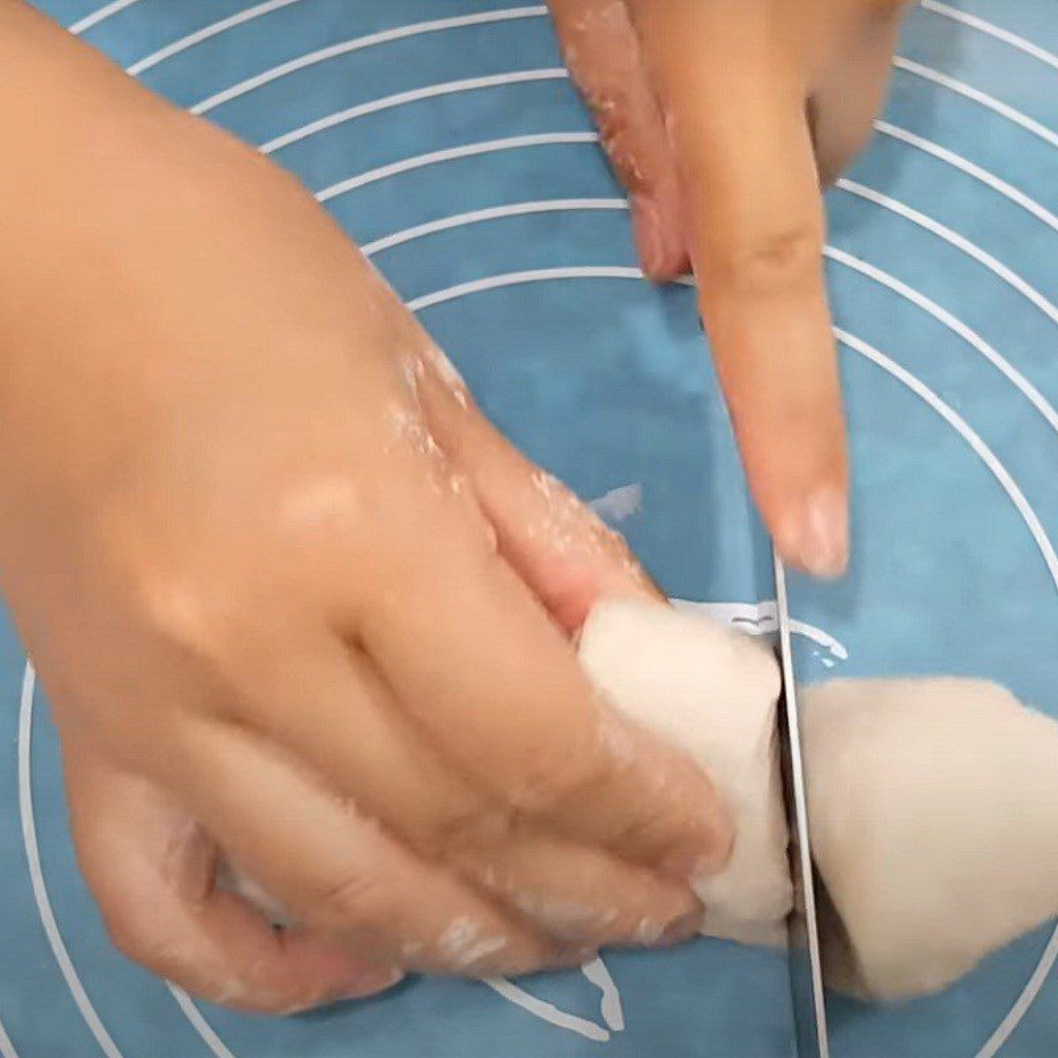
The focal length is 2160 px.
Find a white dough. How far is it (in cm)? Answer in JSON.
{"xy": [716, 733], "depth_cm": 33.6}
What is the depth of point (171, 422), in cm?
31.4
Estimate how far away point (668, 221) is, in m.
0.39
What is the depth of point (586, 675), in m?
0.33
